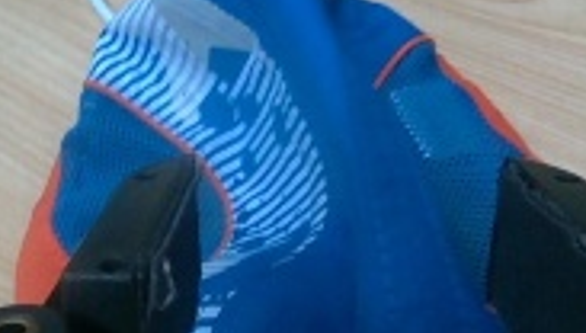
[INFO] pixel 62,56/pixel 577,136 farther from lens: pixel 62,56
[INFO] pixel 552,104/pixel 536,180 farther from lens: pixel 552,104
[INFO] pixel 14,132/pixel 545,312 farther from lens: pixel 14,132
